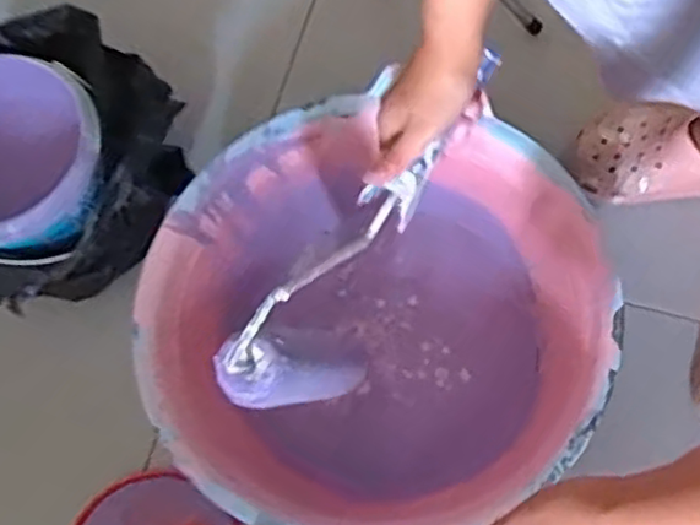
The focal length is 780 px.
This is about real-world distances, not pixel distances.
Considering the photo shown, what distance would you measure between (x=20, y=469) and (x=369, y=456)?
0.400 m

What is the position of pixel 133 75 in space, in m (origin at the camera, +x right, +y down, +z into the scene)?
(-0.201, -0.178, 0.788)

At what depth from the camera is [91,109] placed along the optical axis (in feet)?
2.494

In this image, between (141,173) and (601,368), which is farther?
(141,173)

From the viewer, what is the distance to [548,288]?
2.532 ft

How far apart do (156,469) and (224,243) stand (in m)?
0.250

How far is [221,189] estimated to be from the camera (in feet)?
2.509

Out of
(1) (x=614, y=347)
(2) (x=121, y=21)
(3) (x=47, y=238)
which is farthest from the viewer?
(2) (x=121, y=21)

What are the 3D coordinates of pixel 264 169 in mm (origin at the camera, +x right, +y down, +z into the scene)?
(-81, -91, 789)

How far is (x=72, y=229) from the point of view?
77.0 centimetres

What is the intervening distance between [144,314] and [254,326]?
0.729ft

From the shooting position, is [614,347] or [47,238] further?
[47,238]

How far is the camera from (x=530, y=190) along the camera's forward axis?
75.4 centimetres

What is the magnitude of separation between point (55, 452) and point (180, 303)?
9.51 inches

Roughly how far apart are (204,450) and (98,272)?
25.0cm

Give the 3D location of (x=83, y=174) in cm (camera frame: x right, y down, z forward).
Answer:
(-23.4, -7.9, 75.4)

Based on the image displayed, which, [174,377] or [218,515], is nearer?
[174,377]

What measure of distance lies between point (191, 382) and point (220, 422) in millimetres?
45

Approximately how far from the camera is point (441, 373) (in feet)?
2.710

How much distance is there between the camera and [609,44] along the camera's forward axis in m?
0.671

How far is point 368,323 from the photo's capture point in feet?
2.808

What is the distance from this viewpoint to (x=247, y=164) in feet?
2.527

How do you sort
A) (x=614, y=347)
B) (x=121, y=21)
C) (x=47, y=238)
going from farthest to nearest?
(x=121, y=21), (x=47, y=238), (x=614, y=347)
